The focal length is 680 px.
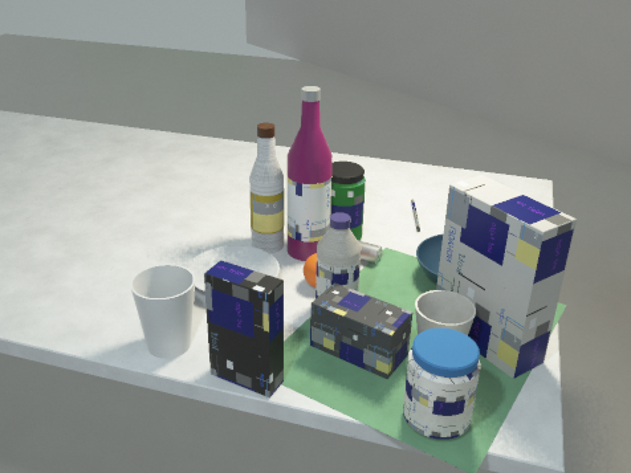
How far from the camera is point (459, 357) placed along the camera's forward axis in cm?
80.3

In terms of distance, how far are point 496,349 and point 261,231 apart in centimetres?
45.2

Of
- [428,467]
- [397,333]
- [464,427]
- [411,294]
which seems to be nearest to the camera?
[464,427]

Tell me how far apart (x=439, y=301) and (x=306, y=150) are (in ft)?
1.061

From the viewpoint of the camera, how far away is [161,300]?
89.3cm

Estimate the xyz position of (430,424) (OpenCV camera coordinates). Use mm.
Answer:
(138, 226, 827)

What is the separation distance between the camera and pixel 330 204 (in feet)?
3.860

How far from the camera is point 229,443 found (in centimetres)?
196.4

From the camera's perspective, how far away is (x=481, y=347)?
0.977m

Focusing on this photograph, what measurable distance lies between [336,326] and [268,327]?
13.8cm

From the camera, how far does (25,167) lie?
1.518 meters

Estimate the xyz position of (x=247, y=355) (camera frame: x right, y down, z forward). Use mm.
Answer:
(-88, 154, 879)

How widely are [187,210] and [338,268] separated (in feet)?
1.544

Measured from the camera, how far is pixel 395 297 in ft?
3.623

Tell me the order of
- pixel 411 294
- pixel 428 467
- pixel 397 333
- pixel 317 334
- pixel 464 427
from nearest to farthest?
1. pixel 464 427
2. pixel 397 333
3. pixel 317 334
4. pixel 411 294
5. pixel 428 467

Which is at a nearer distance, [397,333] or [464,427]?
[464,427]

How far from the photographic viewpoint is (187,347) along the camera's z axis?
0.972 meters

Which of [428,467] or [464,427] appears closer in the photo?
[464,427]

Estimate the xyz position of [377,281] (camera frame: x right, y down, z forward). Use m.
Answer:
(0.103, 0.075, 1.143)

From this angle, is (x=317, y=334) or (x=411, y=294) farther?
(x=411, y=294)

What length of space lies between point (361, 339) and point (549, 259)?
0.266 meters

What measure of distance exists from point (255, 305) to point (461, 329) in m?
0.288

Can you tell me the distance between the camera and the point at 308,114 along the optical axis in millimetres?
1084
